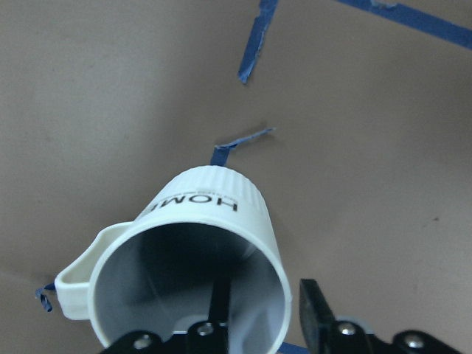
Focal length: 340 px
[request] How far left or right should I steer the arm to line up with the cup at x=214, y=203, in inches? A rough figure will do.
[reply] left by 1
